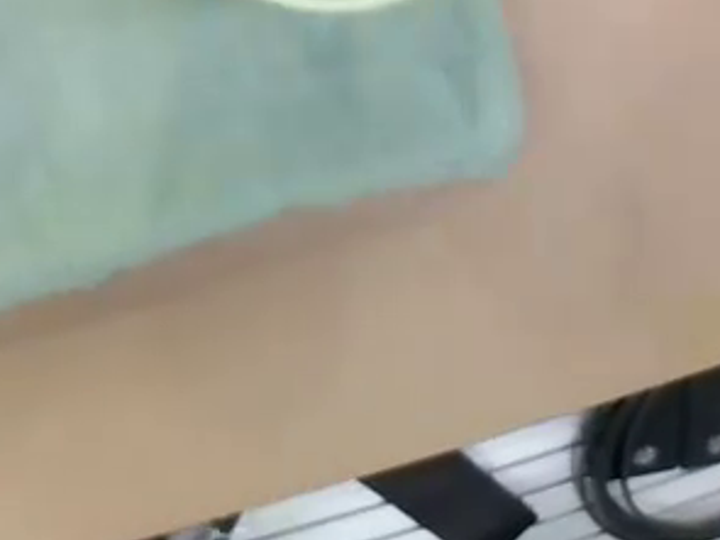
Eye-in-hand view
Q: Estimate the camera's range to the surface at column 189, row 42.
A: 13.5 in.
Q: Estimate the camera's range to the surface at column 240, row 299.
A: 16.0 in.
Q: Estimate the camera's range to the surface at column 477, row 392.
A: 18.1 in.
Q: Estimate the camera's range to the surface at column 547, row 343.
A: 18.1 in.
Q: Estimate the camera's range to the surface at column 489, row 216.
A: 16.8 in.
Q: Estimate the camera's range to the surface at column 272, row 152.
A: 14.5 in.
